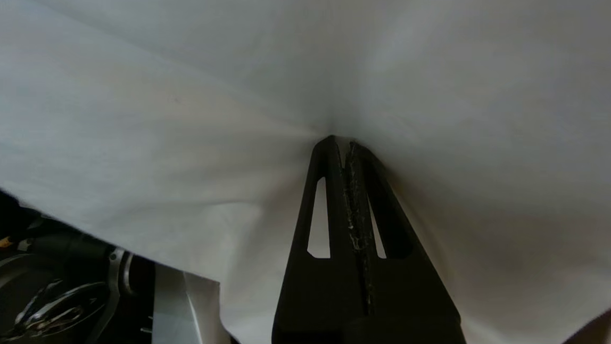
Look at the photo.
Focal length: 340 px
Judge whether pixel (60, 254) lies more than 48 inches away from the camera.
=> No.
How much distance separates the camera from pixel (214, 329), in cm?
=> 47.4 centimeters or so.
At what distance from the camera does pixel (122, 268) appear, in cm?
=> 53.1 centimeters, roughly.
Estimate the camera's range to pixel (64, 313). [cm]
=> Around 27.5 centimeters.
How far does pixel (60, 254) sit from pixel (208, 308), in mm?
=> Around 249 millimeters, point to point.
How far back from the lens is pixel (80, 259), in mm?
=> The camera is 528 millimeters from pixel (80, 259).
